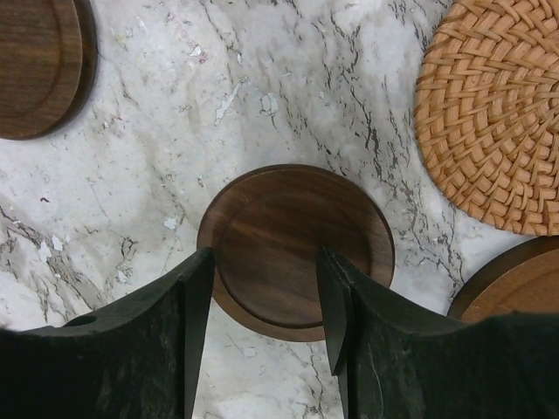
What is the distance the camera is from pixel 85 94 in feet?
0.475

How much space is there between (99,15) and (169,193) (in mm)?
77

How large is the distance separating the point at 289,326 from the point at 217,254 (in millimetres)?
51

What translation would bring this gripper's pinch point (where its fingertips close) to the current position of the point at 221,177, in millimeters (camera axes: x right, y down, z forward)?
(-20, -33, 3)

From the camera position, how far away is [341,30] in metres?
0.125

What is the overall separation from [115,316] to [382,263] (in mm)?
109

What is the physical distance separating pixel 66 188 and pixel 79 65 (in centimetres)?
6.1

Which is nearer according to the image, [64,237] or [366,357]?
[366,357]

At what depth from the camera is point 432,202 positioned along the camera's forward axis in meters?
0.143

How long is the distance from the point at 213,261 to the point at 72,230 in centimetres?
8.4

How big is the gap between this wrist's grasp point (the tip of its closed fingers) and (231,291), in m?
0.030

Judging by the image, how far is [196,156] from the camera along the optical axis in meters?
0.151

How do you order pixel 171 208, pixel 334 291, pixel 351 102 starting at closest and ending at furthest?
pixel 334 291
pixel 351 102
pixel 171 208

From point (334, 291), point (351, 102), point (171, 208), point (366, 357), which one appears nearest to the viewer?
point (366, 357)

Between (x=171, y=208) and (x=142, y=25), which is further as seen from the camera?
(x=171, y=208)

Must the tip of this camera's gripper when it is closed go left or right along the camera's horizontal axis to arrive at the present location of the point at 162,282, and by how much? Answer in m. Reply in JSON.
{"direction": "left", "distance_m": 0.029}

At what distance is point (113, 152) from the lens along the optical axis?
0.156m

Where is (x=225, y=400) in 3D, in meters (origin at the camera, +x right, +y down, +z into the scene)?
(-0.033, 0.113, 0.203)

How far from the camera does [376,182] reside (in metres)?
0.143

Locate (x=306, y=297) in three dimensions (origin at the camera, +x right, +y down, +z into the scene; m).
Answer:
(0.012, 0.040, 0.161)

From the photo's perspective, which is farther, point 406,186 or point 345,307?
point 406,186

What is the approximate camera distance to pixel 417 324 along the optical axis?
0.218 feet

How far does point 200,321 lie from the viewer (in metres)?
0.121

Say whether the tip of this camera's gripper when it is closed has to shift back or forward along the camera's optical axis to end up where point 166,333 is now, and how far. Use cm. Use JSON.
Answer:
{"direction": "back", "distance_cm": 6.6}

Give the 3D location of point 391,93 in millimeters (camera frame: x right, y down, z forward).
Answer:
(42, -45, 130)

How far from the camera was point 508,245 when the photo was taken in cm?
14.4

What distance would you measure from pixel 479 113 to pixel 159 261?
0.155m
